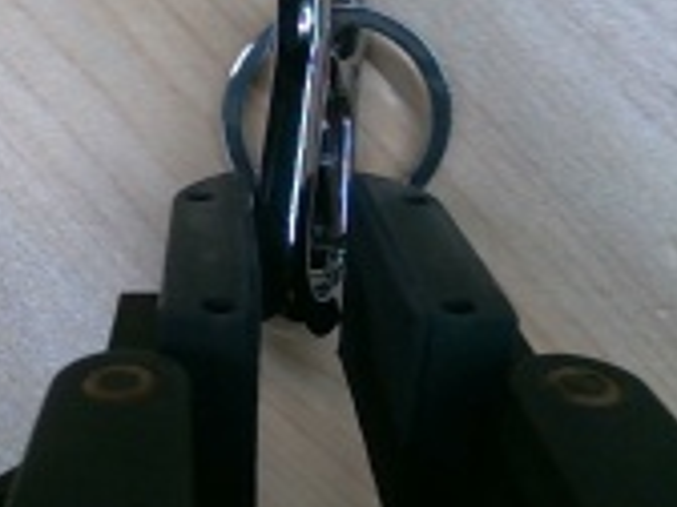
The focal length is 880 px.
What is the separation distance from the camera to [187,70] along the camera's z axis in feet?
0.38

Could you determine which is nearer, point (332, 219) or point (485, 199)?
point (332, 219)

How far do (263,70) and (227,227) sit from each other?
0.119 ft

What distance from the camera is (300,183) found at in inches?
3.73

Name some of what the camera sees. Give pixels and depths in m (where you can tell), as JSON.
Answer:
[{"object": "key ring", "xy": [421, 86]}, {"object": "shiny metal carabiner clip", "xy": [304, 98], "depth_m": 0.093}]

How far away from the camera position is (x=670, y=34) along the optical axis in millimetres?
123

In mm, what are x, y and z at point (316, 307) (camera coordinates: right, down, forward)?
(-3, 6, 100)

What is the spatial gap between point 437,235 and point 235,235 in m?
0.02

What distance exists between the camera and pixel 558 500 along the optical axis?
0.210ft

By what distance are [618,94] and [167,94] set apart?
6.1 centimetres

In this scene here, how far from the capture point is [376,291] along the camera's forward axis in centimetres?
8.7

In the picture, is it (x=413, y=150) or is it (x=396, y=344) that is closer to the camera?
(x=396, y=344)

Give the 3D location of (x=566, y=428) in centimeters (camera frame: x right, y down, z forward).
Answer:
(1.7, 1.3, 6.9)

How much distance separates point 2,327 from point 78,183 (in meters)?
0.02

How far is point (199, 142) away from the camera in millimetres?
118

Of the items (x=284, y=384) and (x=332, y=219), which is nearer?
(x=332, y=219)

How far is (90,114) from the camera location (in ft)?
0.38

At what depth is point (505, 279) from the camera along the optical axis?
0.411ft
